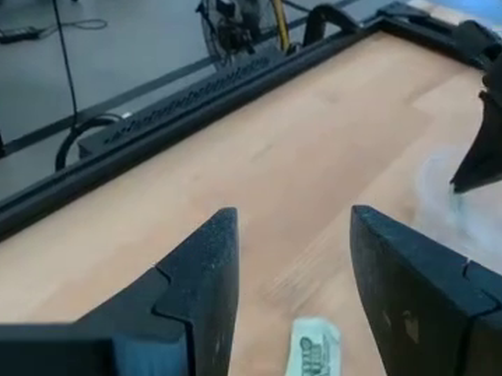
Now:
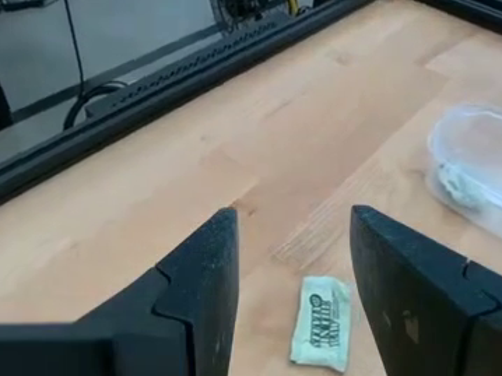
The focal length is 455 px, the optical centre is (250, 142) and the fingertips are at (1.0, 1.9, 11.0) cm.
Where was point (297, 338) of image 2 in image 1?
out of view
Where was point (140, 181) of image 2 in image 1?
[132, 221]
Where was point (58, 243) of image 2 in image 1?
[48, 286]
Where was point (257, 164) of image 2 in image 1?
[248, 202]
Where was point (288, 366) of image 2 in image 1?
out of view
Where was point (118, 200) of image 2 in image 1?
[110, 241]
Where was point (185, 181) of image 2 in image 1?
[177, 220]
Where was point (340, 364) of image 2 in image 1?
out of view
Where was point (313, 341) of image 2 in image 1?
out of view
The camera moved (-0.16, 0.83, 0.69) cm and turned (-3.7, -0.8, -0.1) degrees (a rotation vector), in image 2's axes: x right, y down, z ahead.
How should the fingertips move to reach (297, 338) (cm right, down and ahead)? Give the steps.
Match in image 1: out of view, so can't triangulate
Depth by eye ≈ 26.7 cm
Right of the camera = (x − centre x) × depth ÷ focal length = (297 − 250) × 26.7 ÷ 455 = 2.8 cm
Down from the camera = (y − centre y) × depth ÷ focal length = (338 − 142) × 26.7 ÷ 455 = 11.5 cm
From the fingertips = (right, down, depth) − fingertips = (2.8, 11.5, 26.7) − (1.0, 1.9, 11.0) = (1.8, 9.6, 15.7) cm
Is that point where the fingertips would close? no
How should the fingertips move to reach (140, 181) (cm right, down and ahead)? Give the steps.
Match in image 1: (132, 221)
Lens distortion: small
With the camera's turn undone = (132, 221) rotated by (3.7, 0.8, 0.1) degrees = (140, 191)
Parallax in y = 191 − 181 = 10 px
Pixels from centre = 191 − 142 = 49 px
Depth = (focal length × move down − pixels from centre × move ahead) ÷ parallax = (455 × 0.83 − 49 × 0.69) ÷ 10 = (377.65 − 33.81) ÷ 10 = 343.84 ÷ 10 = 34.4 cm
Right of the camera = (x − centre x) × depth ÷ focal length = (140 − 250) × 34.4 ÷ 455 = -8.3 cm
Down from the camera = (y − centre y) × depth ÷ focal length = (181 − 142) × 34.4 ÷ 455 = 2.9 cm
From the fingertips = (right, down, depth) − fingertips = (-8.3, 2.9, 34.4) − (1.0, 1.9, 11.0) = (-9.3, 1.0, 23.4) cm
Is that point where the fingertips would close? no
